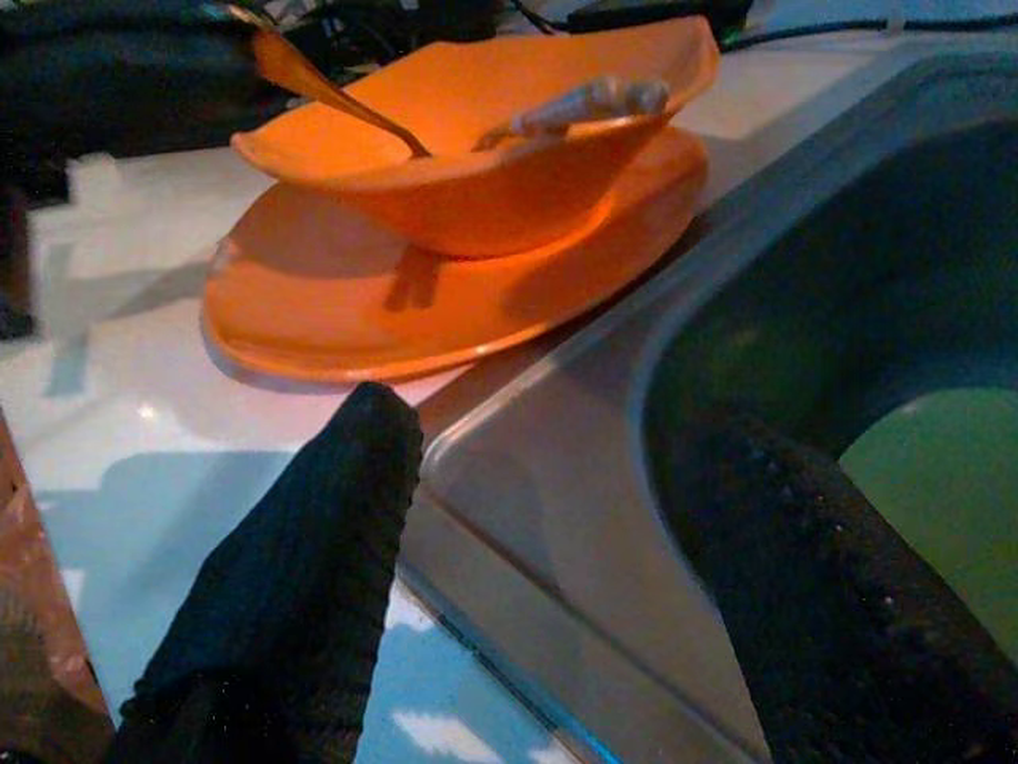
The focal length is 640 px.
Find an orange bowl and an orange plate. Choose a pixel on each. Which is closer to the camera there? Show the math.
Orange bowl: pixel (514, 198), depth: about 21.4 cm
Orange plate: pixel (320, 295), depth: about 27.4 cm
Depths: 21.4 < 27.4
Closer: orange bowl
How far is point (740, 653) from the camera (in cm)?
8.3
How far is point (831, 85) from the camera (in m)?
0.36
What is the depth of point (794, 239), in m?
0.27
